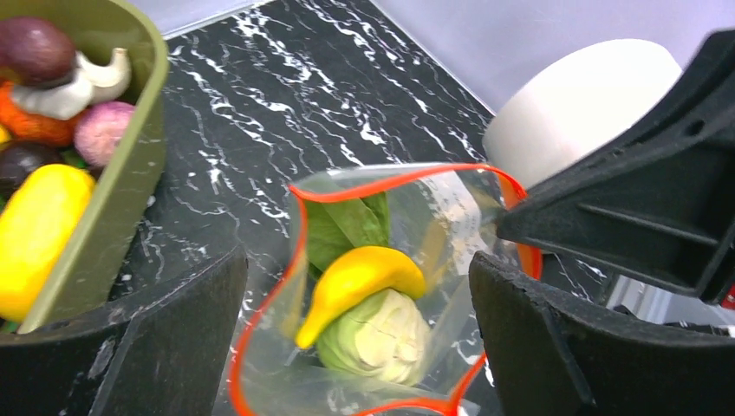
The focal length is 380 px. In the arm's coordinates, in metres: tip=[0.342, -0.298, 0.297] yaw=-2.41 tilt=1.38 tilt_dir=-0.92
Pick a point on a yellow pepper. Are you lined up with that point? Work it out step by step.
Yellow pepper: at (47, 205)
Going straight down, the gripper lands at: (266, 352)
Offset right in the picture ≈ -0.186 m
Offset up in the picture ≈ 0.079 m
Picture right, in the arm's axes = (cos(yaw), sin(yaw)) = (cos(-2.41), sin(-2.41)) = (-0.744, -0.668)
Picture up, in the arm's axes = (-sin(yaw), cos(yaw)) = (0.668, -0.744)
Move = offset right × picture right + offset up × picture up = -0.186 × (-0.744, -0.668) + 0.079 × (0.668, -0.744) = (0.191, 0.065) m
Target = tip + move = (0.342, -0.298) + (0.191, 0.065) = (0.533, -0.233) m
Distance to move = √(0.191² + 0.065²) = 0.202 m
Lined up (within 0.02 m)? 0.202 ≥ 0.02, so no
